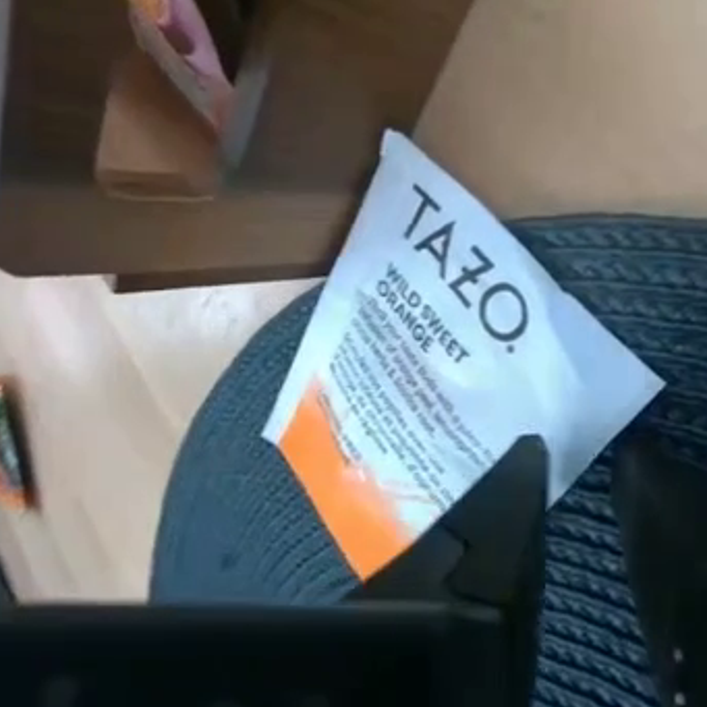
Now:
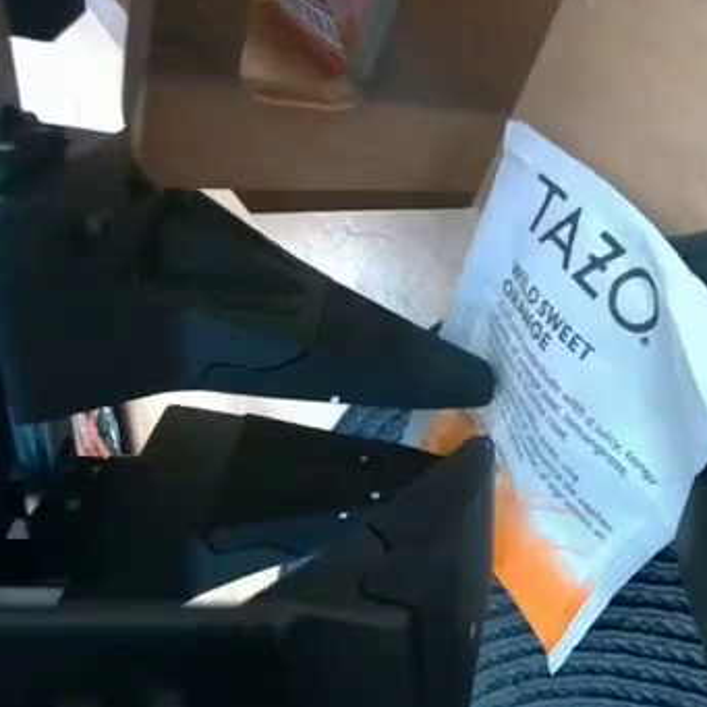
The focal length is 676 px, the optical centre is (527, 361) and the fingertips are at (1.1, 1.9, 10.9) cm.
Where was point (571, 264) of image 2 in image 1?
[447, 274]
